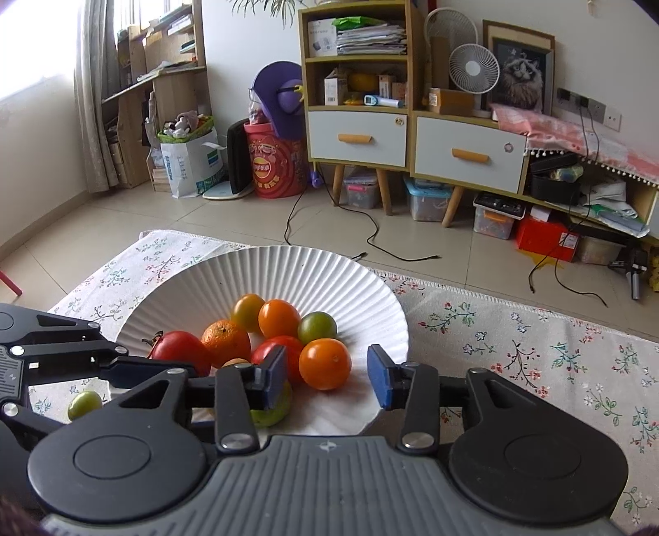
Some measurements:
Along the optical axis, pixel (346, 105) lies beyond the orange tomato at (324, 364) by 756 mm.
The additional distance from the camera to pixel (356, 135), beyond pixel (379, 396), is 842 mm.
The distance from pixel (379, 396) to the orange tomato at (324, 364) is 49 mm.
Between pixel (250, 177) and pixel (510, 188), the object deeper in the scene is pixel (250, 177).
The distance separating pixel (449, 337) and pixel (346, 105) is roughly 924 mm.
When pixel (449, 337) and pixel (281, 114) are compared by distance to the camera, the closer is pixel (449, 337).
